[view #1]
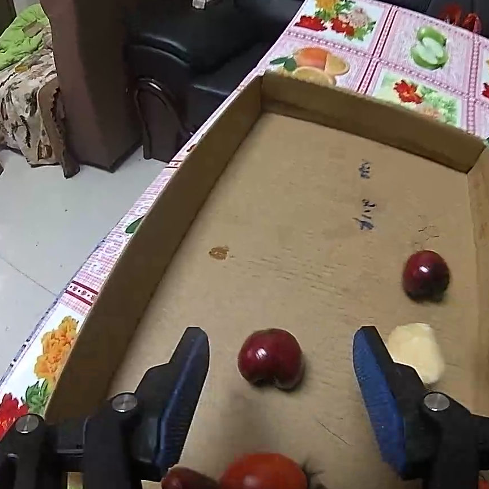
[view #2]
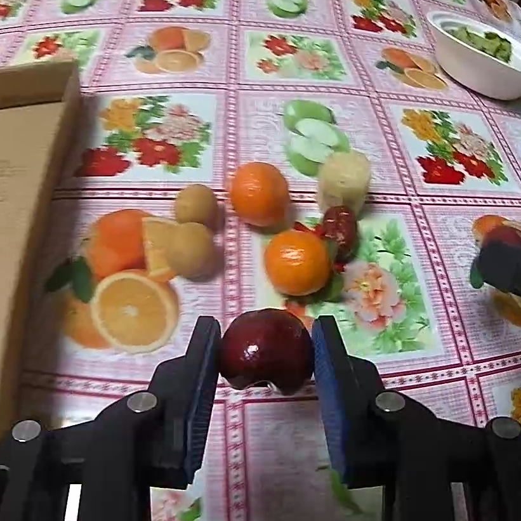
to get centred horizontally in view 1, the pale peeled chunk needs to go left.
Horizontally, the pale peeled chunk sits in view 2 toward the right.
